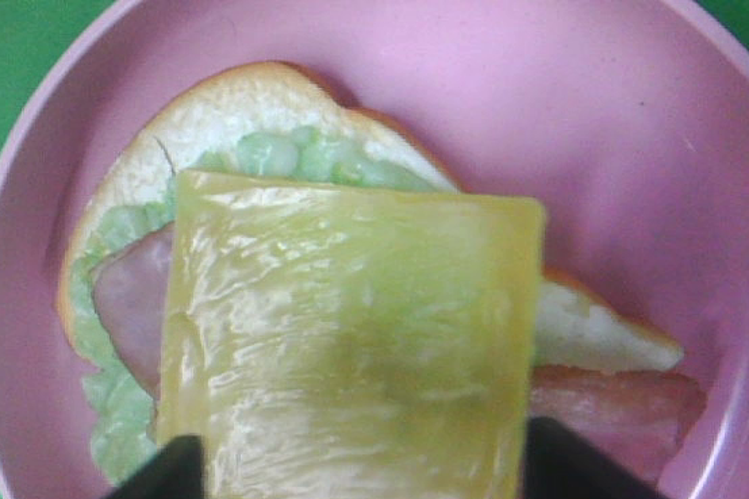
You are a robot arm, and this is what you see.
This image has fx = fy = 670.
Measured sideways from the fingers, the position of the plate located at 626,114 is 7 cm to the right.
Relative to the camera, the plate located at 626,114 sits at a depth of 16 cm.
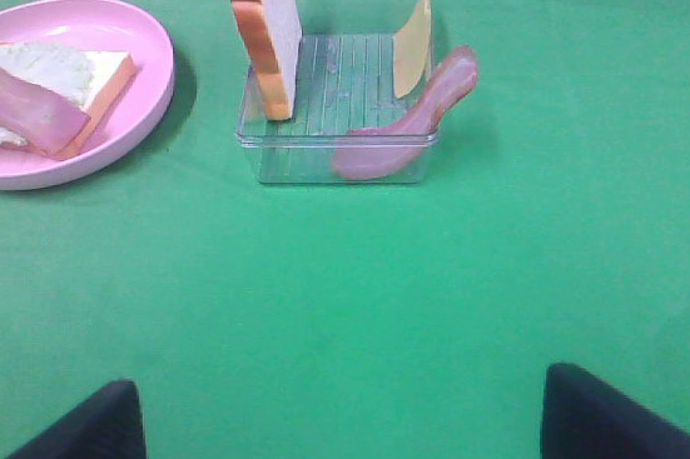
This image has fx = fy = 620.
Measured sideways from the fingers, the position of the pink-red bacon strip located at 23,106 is 21 cm to the left.
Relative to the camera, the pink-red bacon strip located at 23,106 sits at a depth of 45 cm.
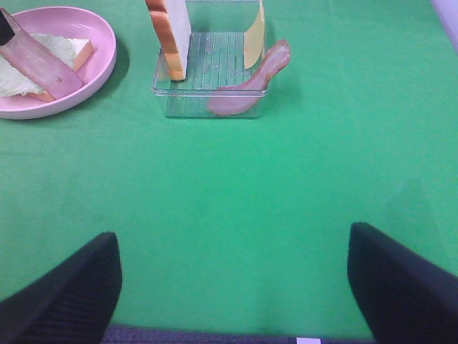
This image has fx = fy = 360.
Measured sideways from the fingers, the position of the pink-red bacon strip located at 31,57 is 22 cm to the left.
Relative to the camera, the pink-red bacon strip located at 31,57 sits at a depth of 41 cm.
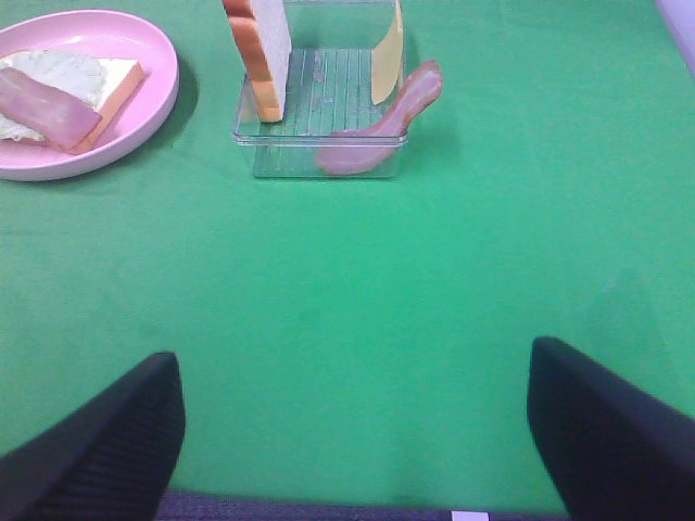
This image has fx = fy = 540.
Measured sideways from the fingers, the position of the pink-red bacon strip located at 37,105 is 24 cm to the left.
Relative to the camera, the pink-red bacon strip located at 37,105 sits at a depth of 44 cm.
